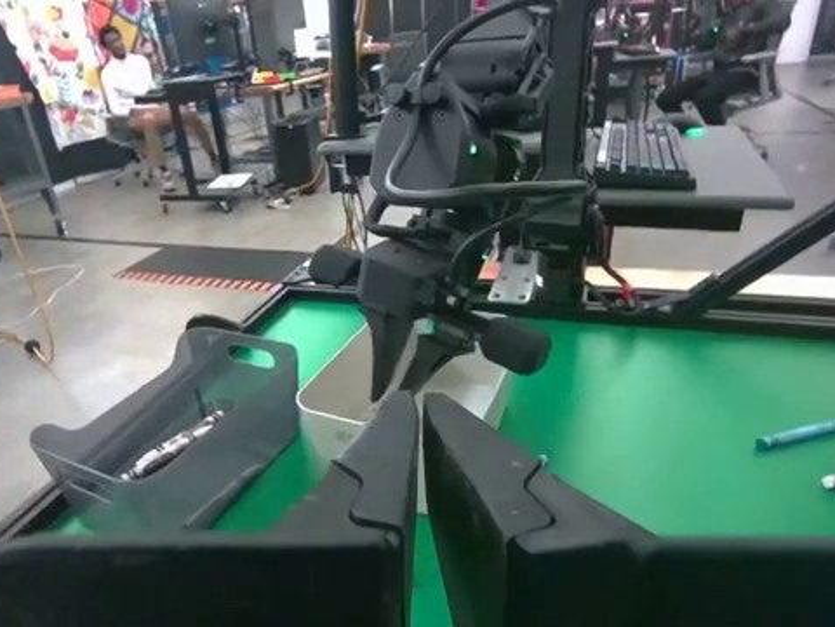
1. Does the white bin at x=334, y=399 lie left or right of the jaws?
Left
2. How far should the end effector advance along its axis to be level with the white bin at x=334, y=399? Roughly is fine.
34 cm
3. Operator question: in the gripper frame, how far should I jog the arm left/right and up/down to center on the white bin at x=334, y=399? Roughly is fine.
4 cm left; 18 cm down
